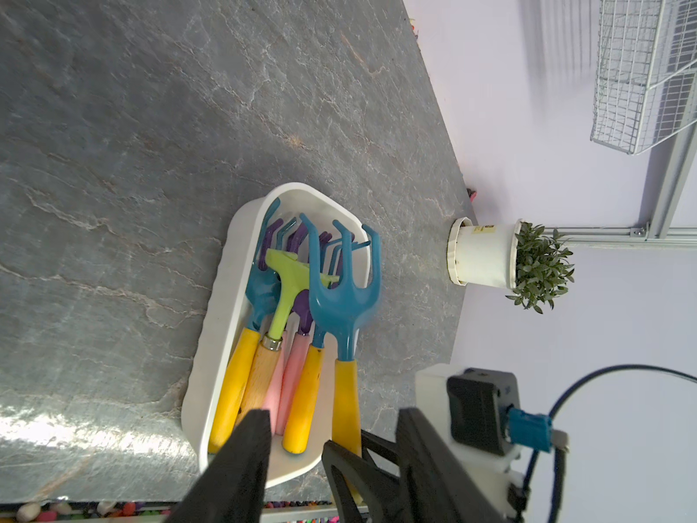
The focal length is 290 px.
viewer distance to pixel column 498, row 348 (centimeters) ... 80.7
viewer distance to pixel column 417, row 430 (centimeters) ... 8.3
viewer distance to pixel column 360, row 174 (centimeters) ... 43.1
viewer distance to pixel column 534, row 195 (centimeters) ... 81.5
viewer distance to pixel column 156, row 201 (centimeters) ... 22.1
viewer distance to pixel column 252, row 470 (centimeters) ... 8.0
